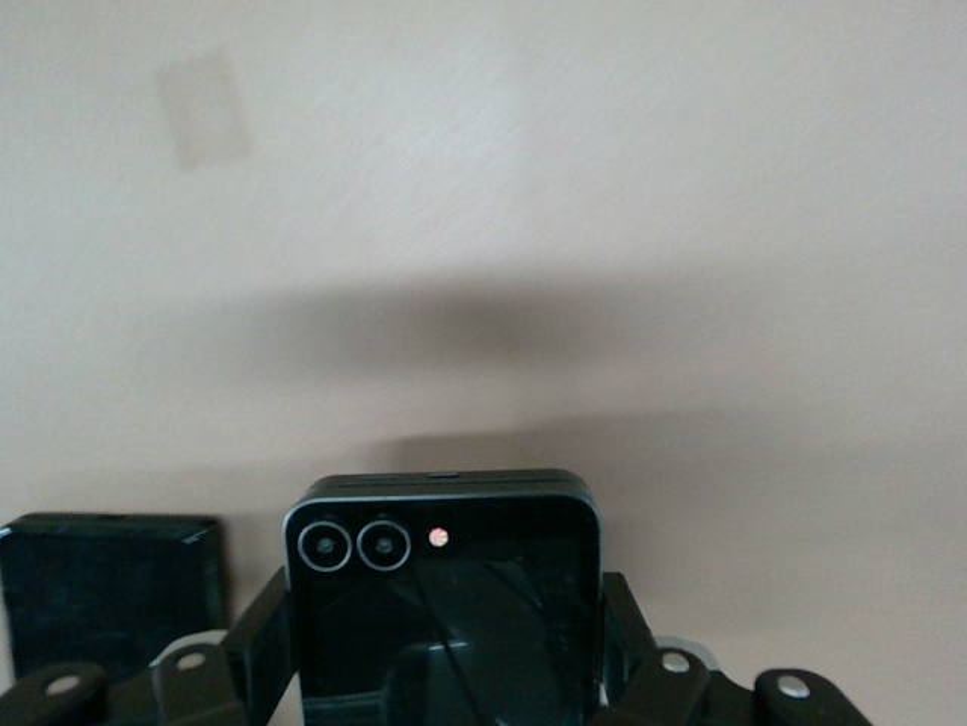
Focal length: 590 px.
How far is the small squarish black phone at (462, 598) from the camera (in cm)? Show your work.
True size ~ 6.8 cm
Edge pixels: (290, 598), (600, 598)
Size in pixels = 600 - 290 = 310 px
Distance = focal length * true size / size in pixels = 590 * 6.8 / 310 = 12.9 cm
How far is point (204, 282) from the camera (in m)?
0.181
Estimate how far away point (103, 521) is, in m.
0.196
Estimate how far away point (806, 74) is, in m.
0.168
